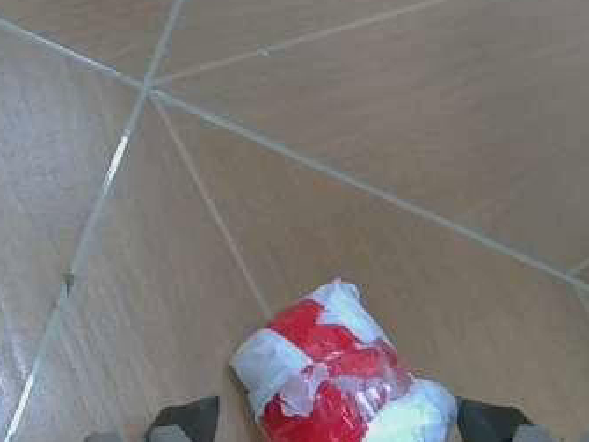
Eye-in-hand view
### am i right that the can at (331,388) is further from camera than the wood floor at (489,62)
No.

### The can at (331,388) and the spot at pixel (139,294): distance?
82 mm.

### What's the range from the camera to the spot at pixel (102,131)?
271 mm.

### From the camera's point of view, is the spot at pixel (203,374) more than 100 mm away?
Yes.

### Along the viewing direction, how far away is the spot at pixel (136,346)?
245 mm.

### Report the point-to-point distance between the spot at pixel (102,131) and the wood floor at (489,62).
202 mm.

